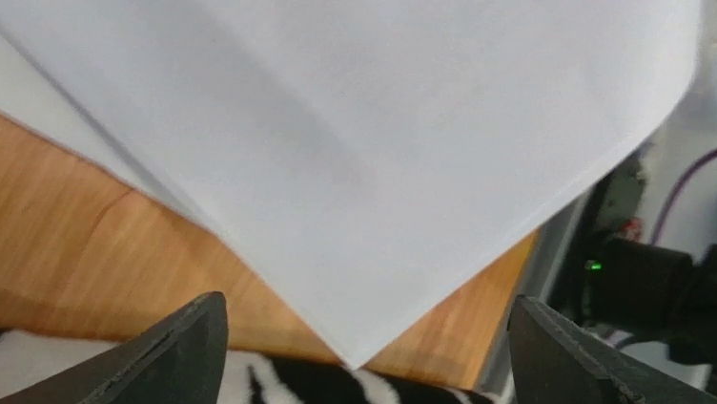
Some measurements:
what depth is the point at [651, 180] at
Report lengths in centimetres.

53.4 centimetres

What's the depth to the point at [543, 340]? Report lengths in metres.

0.119 metres

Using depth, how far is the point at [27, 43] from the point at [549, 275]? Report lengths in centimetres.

32.9 centimetres

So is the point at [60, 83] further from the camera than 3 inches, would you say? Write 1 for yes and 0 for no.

1

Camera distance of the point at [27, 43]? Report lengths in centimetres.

15.6 centimetres

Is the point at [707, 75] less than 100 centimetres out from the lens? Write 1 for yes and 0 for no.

1

